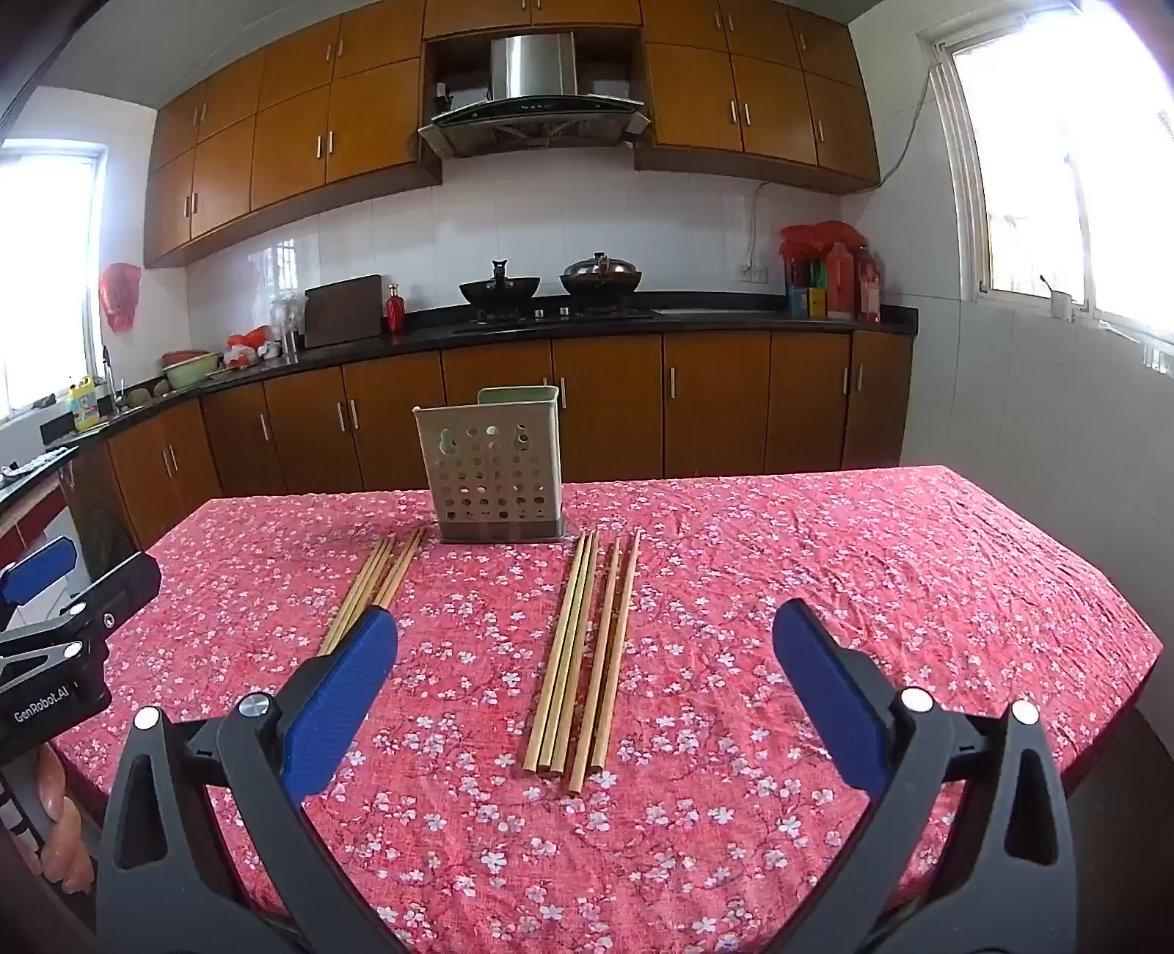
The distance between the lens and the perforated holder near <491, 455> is 0.413 m.
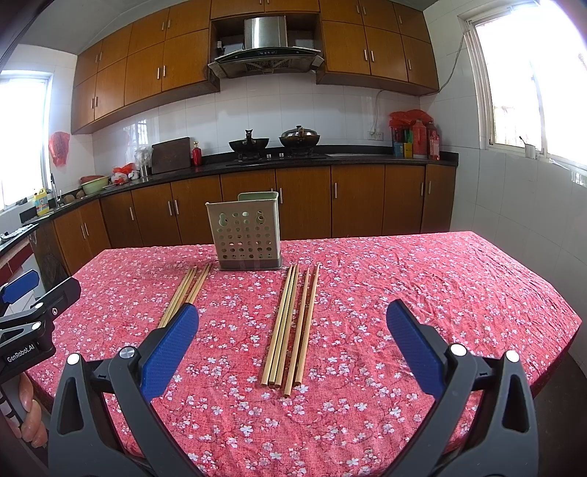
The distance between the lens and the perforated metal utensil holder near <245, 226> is 0.412 m.
